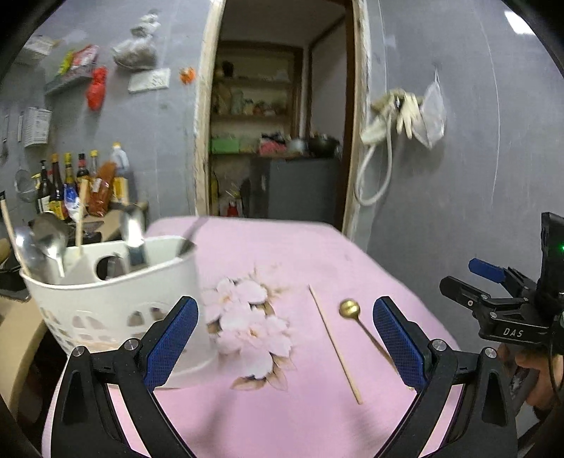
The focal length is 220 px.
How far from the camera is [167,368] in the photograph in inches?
2.64

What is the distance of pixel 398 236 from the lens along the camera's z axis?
890 mm

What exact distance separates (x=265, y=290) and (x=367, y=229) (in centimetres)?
91.5

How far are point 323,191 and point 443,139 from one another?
861 millimetres

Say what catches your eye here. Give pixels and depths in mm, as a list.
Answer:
- gold spoon (353,312): 254 mm
- open doorway (279,123): 1980 mm
- white utensil holder (116,299): 104 mm
- pink tablecloth (300,257): 399 mm

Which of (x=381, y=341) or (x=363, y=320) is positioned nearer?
(x=381, y=341)

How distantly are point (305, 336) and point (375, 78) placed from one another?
1122 mm

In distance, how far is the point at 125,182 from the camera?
61.2 cm

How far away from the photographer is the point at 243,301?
27.7cm

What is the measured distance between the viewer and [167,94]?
60.5 centimetres

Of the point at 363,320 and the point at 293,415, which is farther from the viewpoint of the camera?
the point at 363,320

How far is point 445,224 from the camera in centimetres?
63.1

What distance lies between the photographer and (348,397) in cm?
15.5

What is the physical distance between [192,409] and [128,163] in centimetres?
80.3

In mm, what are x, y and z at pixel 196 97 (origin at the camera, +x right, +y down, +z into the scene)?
(-330, -537, 651)

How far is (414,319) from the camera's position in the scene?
0.24 m

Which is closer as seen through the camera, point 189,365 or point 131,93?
point 189,365

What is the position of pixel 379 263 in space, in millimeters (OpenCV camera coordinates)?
(492, 132, 1032)
